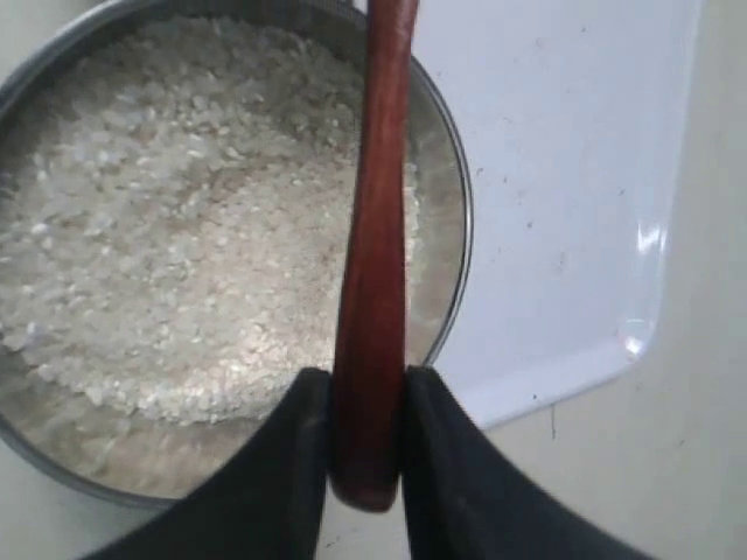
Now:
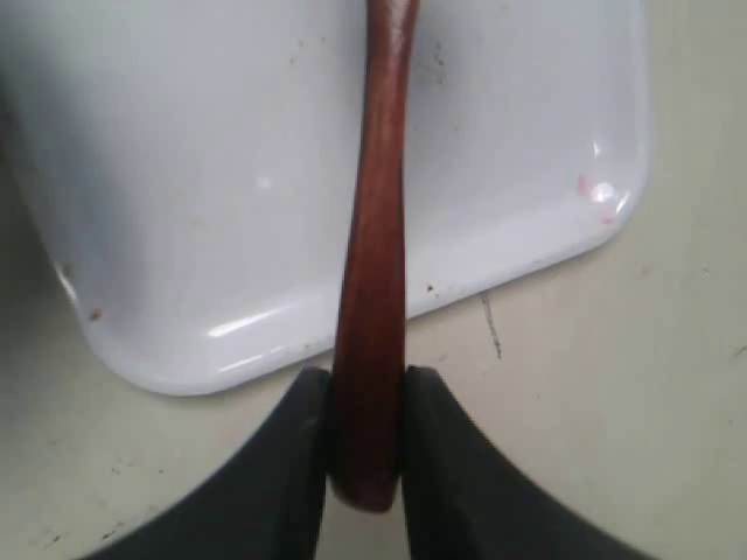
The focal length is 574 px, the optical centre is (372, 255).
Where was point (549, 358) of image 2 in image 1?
[580, 443]
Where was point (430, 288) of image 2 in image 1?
[534, 397]
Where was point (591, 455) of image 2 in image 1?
[592, 510]
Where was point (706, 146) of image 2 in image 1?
[683, 314]
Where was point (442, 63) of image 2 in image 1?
[561, 264]
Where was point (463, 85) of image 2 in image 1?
[569, 277]
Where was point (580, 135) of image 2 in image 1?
[621, 307]
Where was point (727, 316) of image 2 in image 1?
[680, 420]
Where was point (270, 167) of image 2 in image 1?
[467, 320]
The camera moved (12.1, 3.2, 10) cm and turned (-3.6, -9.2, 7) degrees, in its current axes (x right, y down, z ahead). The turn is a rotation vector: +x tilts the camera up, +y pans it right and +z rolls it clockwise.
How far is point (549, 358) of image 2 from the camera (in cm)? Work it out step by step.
In image 1: (580, 443)
Lens distortion: small
Without the rotation = (580, 443) rotated by (3.6, 9.2, -7) degrees = (708, 383)
Parallax in x = 708 - 549 = 159 px
Pixels from centre = 708 - 372 = 336 px
Depth = (focal length · move right - pixels from centre · move ahead) / parallax = (574 · 12.1 - 336 · 10) / 159 = (6945.4 - 3360) / 159 = 3585.4 / 159 = 22.5 cm
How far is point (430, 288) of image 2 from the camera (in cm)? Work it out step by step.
In image 1: (534, 397)
Lens distortion: small
Without the rotation = (534, 397) rotated by (3.6, 9.2, -7) degrees = (651, 339)
Parallax in x = 651 - 430 = 221 px
Pixels from centre = 651 - 372 = 279 px
Depth = (focal length · move right - pixels from centre · move ahead) / parallax = (574 · 12.1 - 279 · 10) / 221 = (6945.4 - 2790) / 221 = 4155.4 / 221 = 18.8 cm
